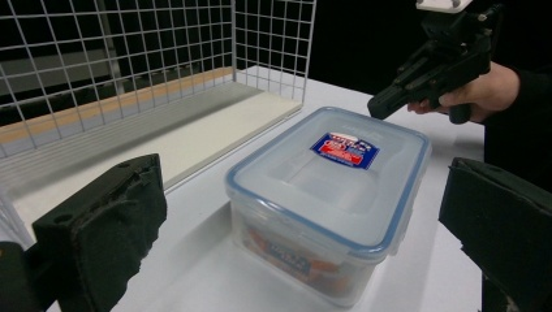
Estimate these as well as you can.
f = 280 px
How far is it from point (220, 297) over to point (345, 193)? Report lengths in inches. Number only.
5

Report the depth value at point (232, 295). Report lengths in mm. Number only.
200

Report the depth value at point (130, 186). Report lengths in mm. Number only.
73

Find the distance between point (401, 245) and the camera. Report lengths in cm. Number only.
25

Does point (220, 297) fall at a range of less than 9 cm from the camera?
No

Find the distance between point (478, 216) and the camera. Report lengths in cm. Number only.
8

